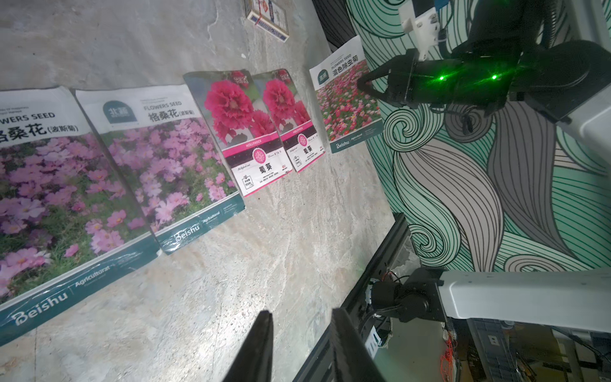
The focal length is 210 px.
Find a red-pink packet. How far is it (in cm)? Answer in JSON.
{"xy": [347, 102], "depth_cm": 43.0}
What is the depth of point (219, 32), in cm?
33.9
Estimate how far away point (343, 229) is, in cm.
45.3
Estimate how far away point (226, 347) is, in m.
0.255
